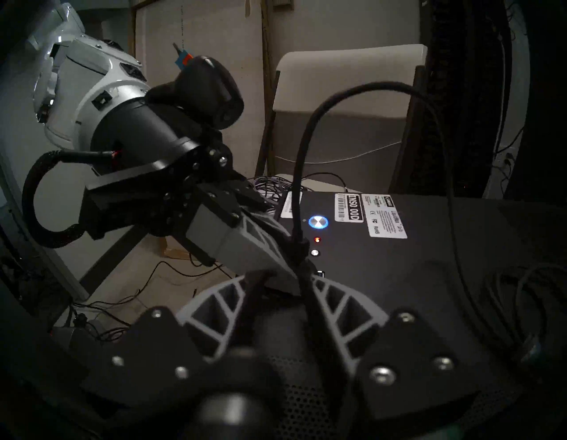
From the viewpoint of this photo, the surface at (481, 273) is 0.13 m away.
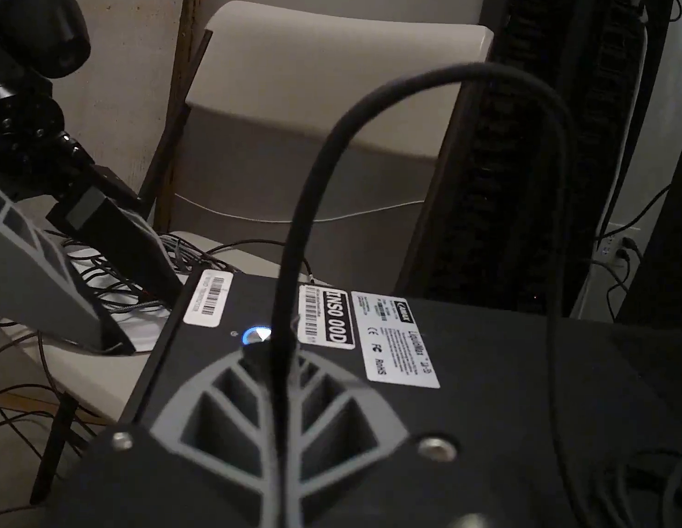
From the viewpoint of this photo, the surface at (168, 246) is 0.67 m away.
